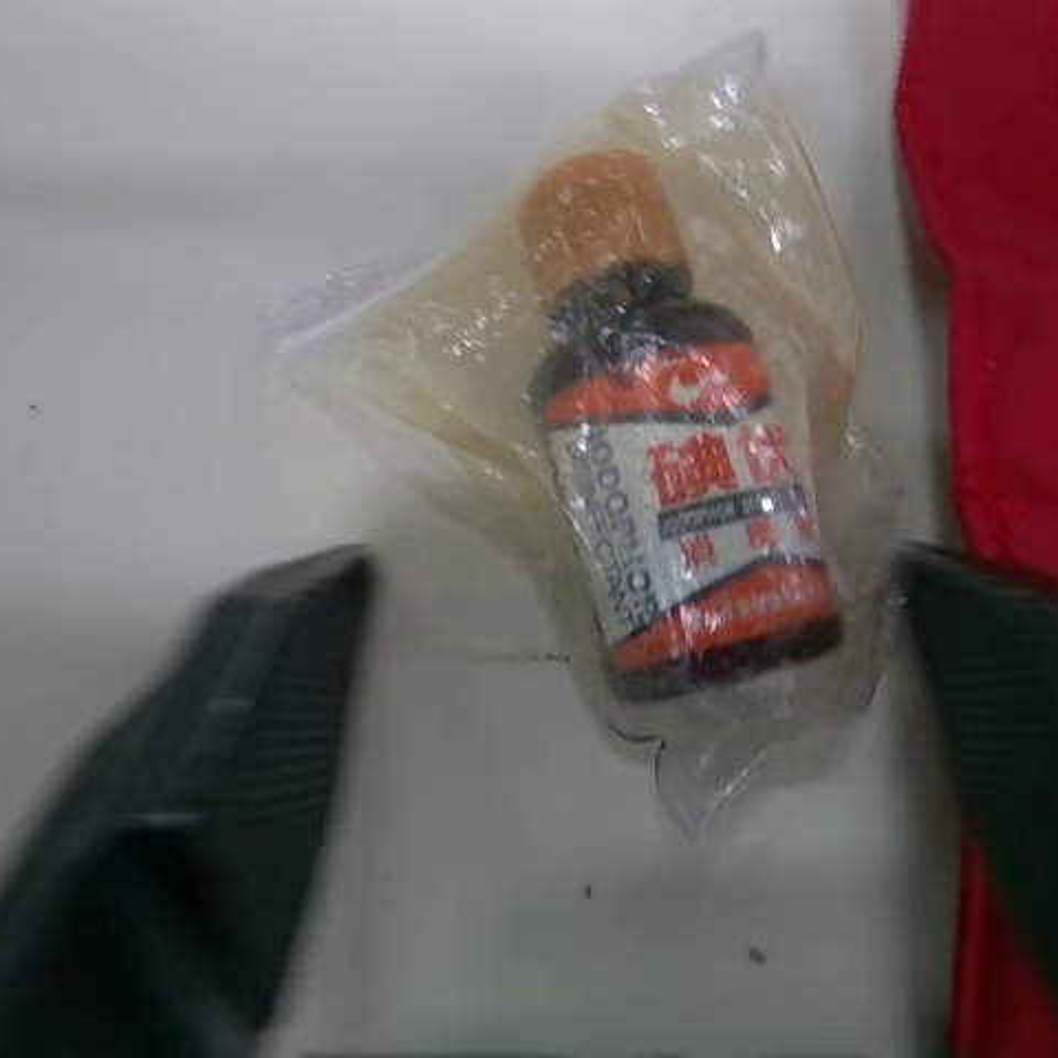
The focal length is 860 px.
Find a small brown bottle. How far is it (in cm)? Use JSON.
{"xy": [693, 516], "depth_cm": 8.8}
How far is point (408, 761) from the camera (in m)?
0.095
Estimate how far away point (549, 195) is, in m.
0.101
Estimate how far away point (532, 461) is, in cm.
10.0
